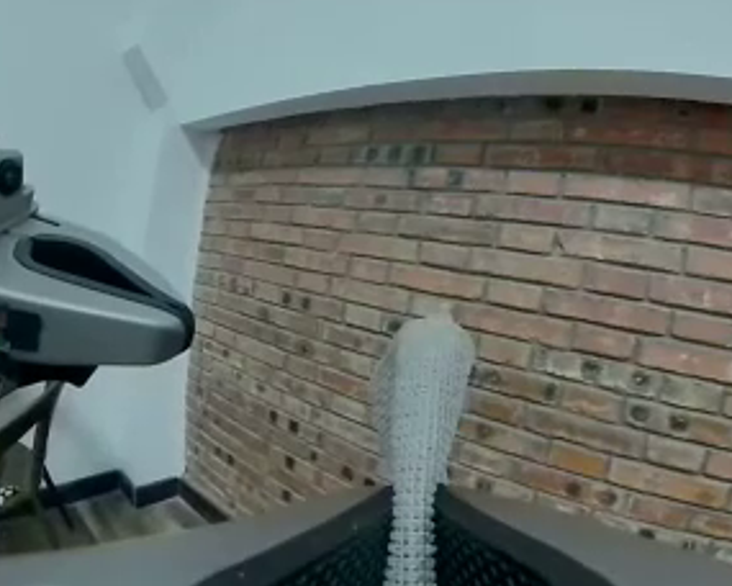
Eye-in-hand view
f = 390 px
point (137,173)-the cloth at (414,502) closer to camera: the cloth at (414,502)
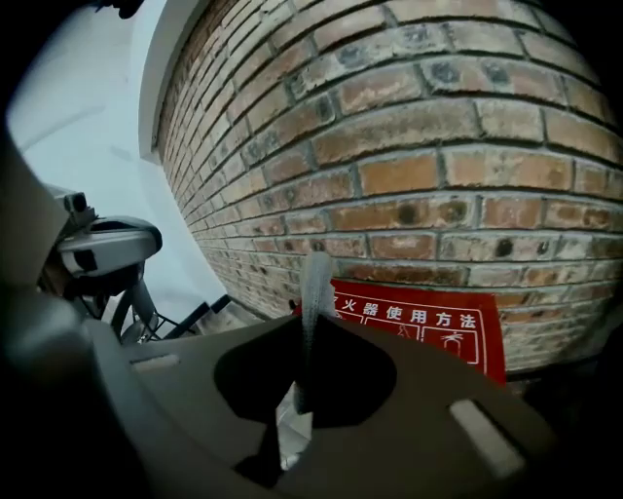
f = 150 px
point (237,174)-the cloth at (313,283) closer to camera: the cloth at (313,283)
